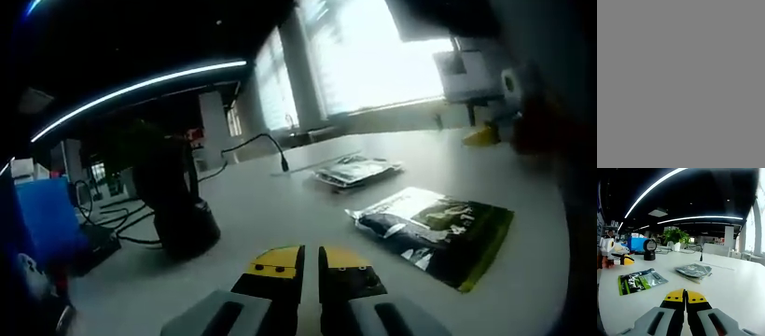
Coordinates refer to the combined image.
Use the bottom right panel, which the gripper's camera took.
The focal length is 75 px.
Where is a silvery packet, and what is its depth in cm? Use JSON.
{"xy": [693, 271], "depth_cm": 32.2}
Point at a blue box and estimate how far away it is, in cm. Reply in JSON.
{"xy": [636, 243], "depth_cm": 62.3}
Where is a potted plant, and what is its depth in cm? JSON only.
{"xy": [676, 239], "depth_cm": 93.5}
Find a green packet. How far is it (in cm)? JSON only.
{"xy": [640, 280], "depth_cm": 18.4}
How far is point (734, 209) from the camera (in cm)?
244.4
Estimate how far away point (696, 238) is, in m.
5.448
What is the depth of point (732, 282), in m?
0.241
